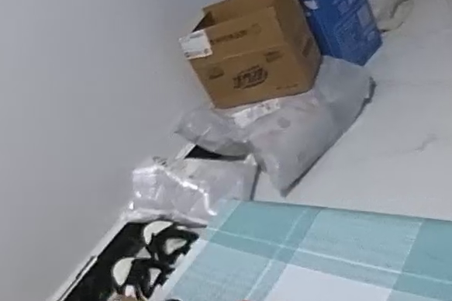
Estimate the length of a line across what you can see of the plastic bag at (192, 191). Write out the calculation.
True size ~ 27.5 cm
Edge pixels: (132, 189), (251, 193)
Size in pixels = sqrt((251 - 132)**2 + (193 - 189)**2) = 119 px
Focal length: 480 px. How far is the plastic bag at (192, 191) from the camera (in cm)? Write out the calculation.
Distance = focal length * true size / size in pixels = 480 * 27.5 / 119 = 110.9 cm
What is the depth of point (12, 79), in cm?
85.7
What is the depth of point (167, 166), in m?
1.065
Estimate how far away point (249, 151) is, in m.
1.097
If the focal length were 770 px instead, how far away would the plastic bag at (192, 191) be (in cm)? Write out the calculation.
Distance = focal length * true size / size in pixels = 770 * 27.5 / 119 = 177.9 cm
